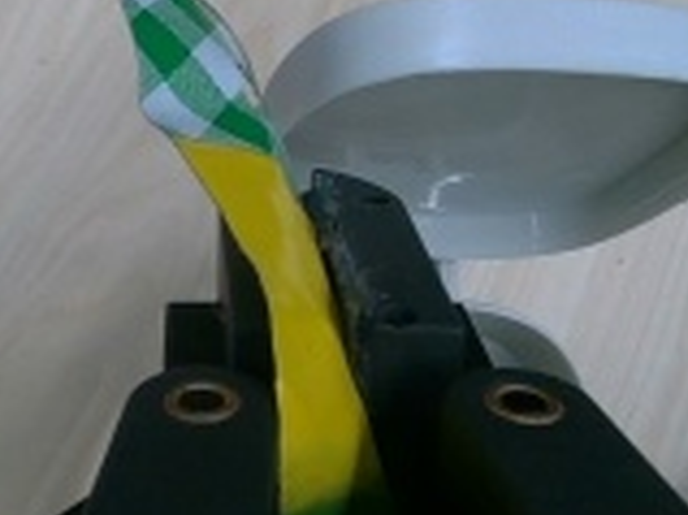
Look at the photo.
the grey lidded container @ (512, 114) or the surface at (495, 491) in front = The surface at (495, 491)
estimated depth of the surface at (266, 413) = 2.8 inches
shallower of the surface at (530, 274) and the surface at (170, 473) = The surface at (170, 473)
